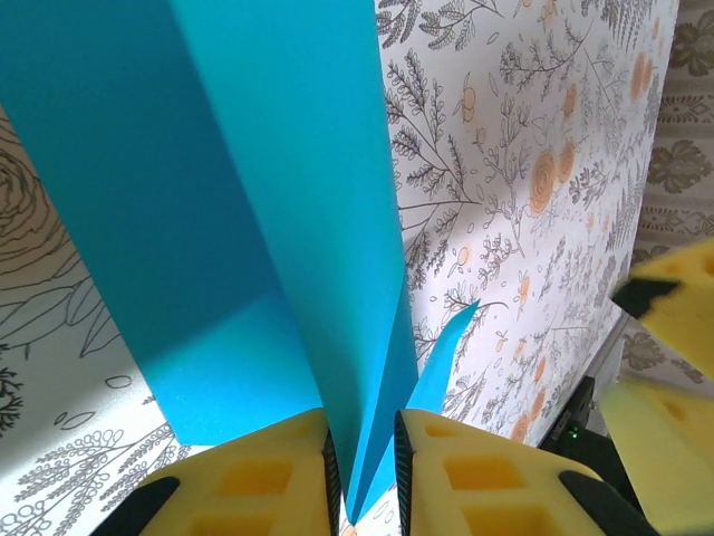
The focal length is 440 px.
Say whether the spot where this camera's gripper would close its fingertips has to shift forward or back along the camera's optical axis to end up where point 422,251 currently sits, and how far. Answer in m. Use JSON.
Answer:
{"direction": "forward", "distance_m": 0.085}

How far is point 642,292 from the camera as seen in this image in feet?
0.490

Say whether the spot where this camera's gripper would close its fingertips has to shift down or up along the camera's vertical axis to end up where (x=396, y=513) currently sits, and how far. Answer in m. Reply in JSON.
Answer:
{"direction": "down", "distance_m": 0.085}

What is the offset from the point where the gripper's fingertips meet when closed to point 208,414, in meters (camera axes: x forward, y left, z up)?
(0.017, 0.041, -0.003)

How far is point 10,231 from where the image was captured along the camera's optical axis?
0.076 meters

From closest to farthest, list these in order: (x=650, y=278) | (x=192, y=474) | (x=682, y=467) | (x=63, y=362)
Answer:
1. (x=192, y=474)
2. (x=63, y=362)
3. (x=682, y=467)
4. (x=650, y=278)

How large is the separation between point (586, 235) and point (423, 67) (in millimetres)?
276

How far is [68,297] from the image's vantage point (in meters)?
0.085

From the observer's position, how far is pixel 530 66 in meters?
0.217

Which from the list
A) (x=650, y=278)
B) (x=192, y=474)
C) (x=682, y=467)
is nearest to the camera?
(x=192, y=474)

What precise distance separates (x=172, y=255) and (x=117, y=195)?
0.052ft

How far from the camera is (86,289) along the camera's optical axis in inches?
3.42

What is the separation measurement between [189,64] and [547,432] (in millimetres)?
445

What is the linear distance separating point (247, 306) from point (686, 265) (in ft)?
0.471

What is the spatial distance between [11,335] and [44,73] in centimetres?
4.7

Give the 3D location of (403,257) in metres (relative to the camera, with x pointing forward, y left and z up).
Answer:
(0.168, -0.016, 0.004)

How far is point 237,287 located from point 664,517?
5.02 inches

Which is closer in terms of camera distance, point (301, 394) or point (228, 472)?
point (228, 472)

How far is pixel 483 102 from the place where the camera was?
0.189 meters

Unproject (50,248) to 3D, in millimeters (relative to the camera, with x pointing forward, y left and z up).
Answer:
(81, 58, 4)

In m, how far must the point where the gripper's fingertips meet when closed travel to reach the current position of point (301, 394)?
0.032

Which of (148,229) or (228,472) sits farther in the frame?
(148,229)

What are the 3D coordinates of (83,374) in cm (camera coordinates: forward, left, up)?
(9.0, 5.8, -2.2)

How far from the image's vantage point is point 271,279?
107mm

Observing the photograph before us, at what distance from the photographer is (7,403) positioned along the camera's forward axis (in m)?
0.081

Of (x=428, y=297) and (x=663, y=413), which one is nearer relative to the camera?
(x=663, y=413)

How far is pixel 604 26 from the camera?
290 millimetres
